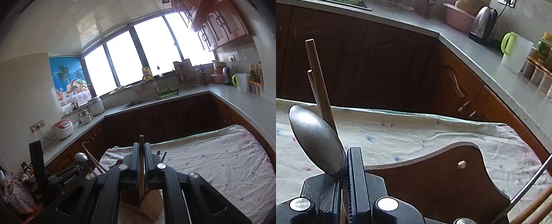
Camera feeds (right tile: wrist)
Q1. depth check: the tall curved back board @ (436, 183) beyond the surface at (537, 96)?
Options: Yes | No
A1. No

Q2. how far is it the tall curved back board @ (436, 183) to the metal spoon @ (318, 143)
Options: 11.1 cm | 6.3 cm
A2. 11.1 cm

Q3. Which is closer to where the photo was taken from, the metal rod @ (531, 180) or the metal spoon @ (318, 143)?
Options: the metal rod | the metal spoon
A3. the metal spoon

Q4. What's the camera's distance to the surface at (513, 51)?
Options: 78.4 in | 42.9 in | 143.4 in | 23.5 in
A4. 42.9 in

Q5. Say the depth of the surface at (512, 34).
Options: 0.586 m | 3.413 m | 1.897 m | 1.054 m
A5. 1.054 m

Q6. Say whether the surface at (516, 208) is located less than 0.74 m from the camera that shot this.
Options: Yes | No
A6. Yes

